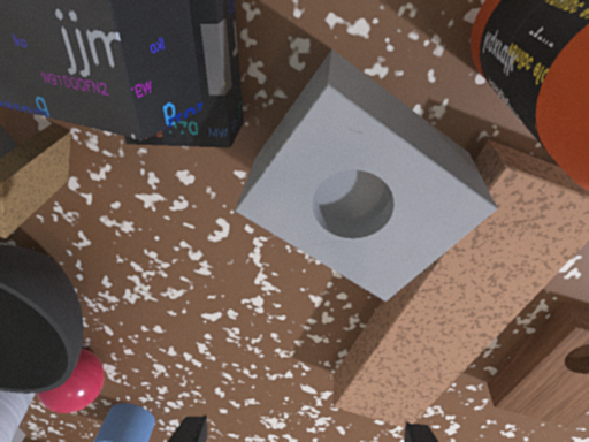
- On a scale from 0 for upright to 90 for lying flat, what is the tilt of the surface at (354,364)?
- 1 degree
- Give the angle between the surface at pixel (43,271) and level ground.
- 61 degrees
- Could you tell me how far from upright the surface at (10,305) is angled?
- 44 degrees
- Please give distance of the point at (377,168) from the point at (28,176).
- 15.1 cm
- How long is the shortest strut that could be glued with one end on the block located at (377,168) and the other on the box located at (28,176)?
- 9.3 cm
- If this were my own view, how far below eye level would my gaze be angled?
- 55 degrees
